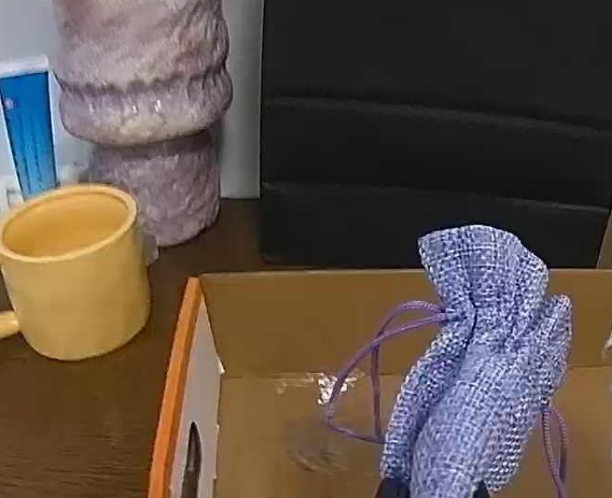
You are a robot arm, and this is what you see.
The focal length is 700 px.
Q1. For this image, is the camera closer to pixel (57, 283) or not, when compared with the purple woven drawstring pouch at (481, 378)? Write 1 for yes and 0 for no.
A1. 0

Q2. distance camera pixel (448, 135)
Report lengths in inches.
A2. It's roughly 18.0 in from the lens.

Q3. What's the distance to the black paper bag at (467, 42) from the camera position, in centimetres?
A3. It's about 42.3 cm away.

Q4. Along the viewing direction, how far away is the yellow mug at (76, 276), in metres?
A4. 0.397 m from the camera.

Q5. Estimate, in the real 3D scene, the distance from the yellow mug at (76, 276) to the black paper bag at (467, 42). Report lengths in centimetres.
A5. The distance is about 27.8 cm.

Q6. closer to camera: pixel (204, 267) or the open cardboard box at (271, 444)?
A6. The open cardboard box at (271, 444) is closest.

